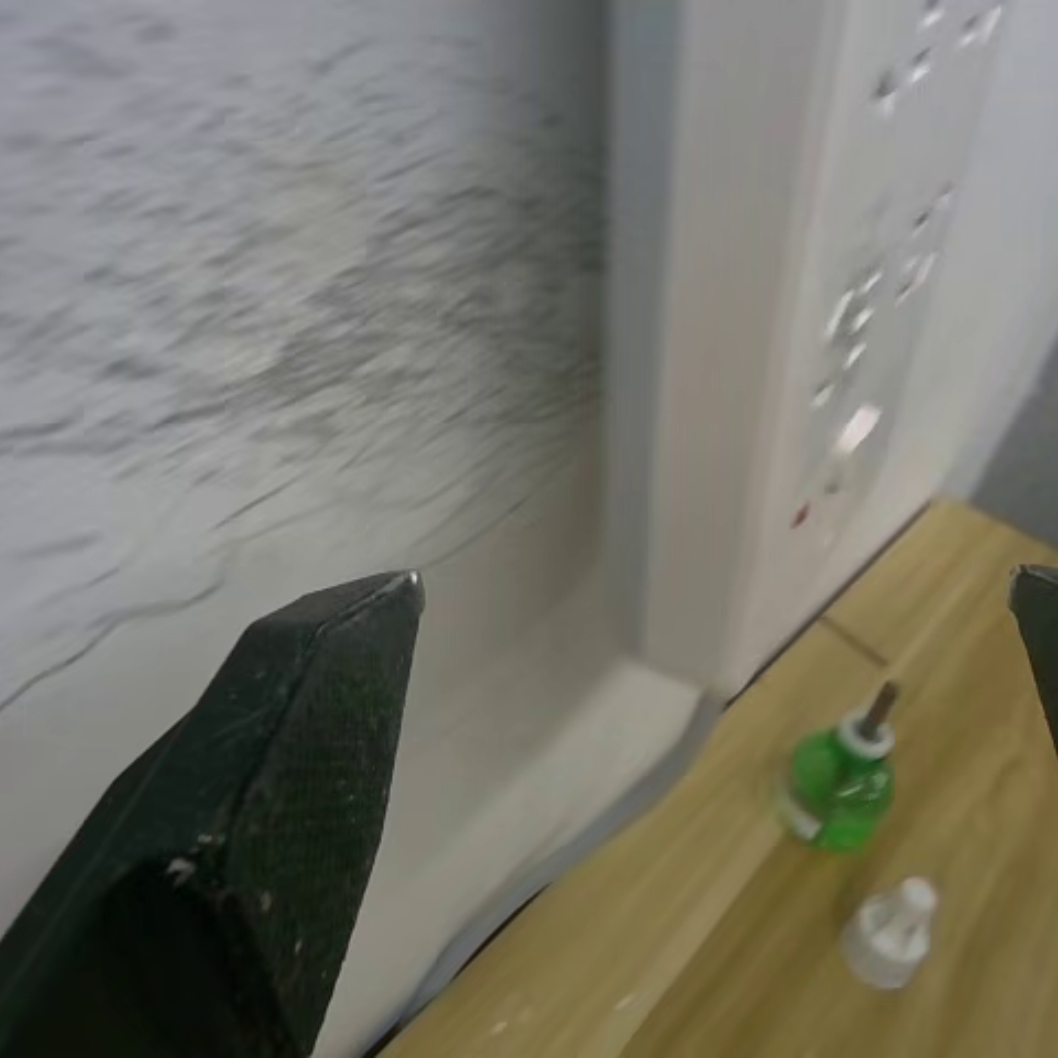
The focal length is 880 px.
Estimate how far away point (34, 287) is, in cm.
7.5
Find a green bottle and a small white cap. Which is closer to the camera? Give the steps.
Green bottle: pixel (836, 787), depth ≈ 33.6 cm
Small white cap: pixel (891, 931), depth ≈ 30.0 cm
Depths: 30.0 < 33.6
Answer: small white cap
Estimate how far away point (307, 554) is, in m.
0.12
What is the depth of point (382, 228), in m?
0.10
